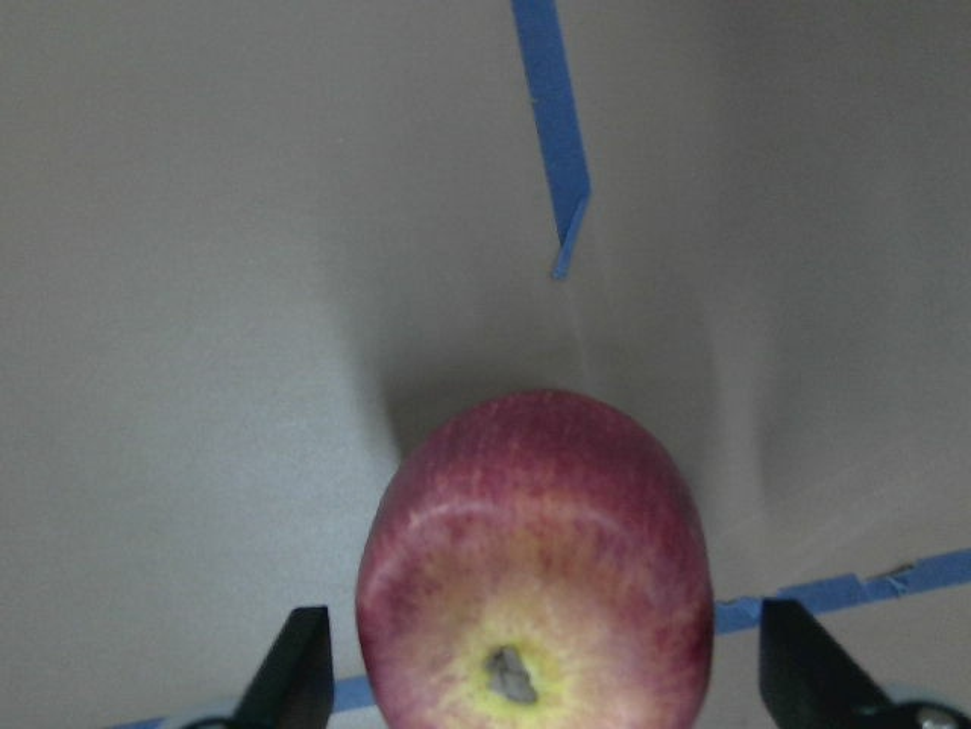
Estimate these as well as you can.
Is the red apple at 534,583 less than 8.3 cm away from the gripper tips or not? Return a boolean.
True
